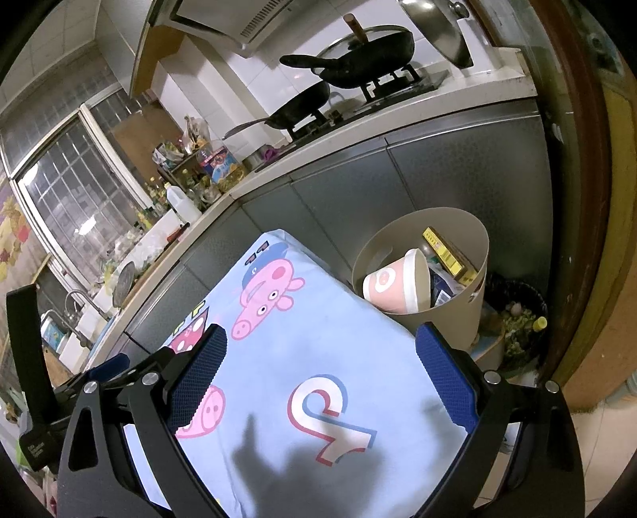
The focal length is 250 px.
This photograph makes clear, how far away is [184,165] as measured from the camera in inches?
48.16

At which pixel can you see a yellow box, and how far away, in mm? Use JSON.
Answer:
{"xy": [448, 253], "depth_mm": 311}

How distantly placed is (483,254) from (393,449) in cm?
28.1

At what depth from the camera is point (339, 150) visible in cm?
59.8

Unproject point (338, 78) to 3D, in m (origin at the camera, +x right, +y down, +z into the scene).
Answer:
(0.048, -0.491, 0.532)

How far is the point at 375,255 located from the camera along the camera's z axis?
0.423m

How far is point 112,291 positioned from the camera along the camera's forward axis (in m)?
1.004

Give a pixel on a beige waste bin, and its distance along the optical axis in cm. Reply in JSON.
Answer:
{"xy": [450, 319], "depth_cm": 27.0}

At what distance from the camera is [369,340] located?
249 mm

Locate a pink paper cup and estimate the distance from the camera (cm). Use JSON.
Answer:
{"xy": [396, 285], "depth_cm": 29.3}

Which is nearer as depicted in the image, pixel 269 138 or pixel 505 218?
pixel 505 218

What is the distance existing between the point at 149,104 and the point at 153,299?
1.482 metres

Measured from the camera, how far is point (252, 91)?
1.145 m

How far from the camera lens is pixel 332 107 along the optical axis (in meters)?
1.010

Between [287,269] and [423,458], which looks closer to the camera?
[423,458]

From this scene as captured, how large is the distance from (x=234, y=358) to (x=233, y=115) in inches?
54.87

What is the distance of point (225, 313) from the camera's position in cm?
46.6

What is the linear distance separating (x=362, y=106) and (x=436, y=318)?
65.9cm

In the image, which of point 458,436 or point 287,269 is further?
point 287,269

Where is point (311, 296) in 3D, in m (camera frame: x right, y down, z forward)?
(-0.012, 0.054, 0.353)
